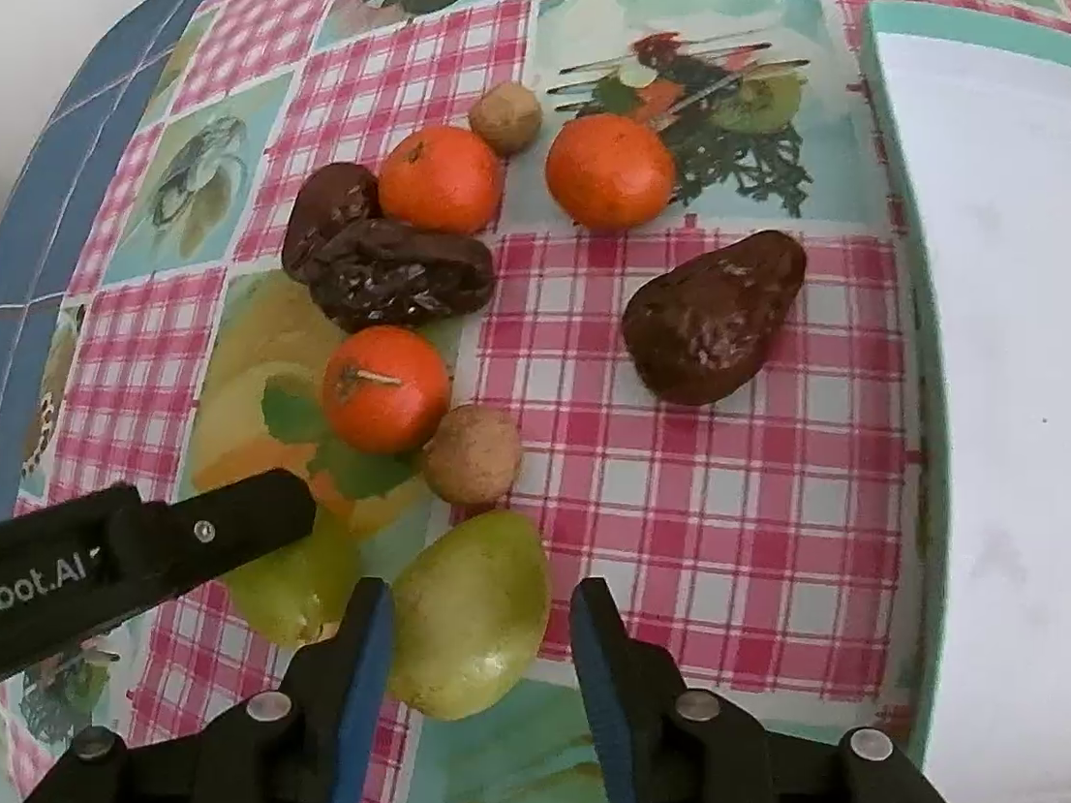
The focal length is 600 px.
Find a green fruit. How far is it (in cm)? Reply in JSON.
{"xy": [471, 601], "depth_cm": 12.0}
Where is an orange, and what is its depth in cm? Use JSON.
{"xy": [611, 172], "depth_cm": 14.2}
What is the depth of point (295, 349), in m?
0.206
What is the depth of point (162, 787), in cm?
6.1
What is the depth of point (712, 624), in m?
0.134
